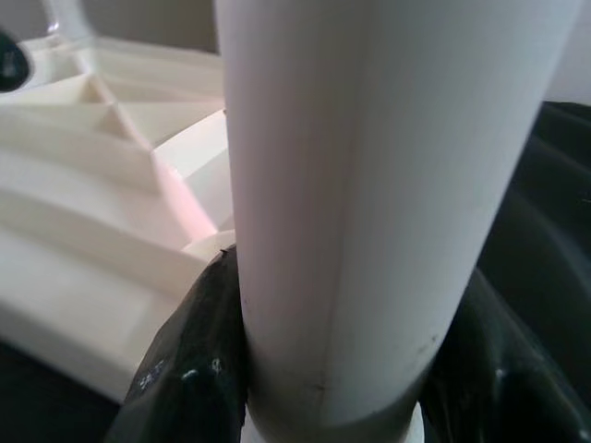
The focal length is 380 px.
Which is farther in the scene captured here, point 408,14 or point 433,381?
point 433,381

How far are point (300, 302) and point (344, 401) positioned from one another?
20mm

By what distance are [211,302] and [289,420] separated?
25 millimetres

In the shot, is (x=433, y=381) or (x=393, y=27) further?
(x=433, y=381)

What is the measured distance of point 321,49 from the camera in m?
0.05

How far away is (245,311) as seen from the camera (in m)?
0.06

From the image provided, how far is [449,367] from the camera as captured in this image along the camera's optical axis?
2.44 inches

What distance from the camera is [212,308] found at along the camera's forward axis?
6.4 centimetres

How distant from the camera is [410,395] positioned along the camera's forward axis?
0.211 ft

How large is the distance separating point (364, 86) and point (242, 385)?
52mm

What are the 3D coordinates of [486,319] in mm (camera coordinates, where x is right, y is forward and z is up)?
(30, 58, -16)

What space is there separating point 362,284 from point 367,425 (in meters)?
0.03

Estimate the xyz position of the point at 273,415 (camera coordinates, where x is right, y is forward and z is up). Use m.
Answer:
(-0.004, 0.069, -0.037)

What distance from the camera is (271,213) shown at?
0.174 feet

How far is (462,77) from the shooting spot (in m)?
0.05

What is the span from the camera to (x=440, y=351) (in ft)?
0.21

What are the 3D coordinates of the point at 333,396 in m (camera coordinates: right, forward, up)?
(0.006, 0.060, -0.029)

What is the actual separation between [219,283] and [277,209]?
0.02m

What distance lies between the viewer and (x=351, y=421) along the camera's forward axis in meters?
0.06
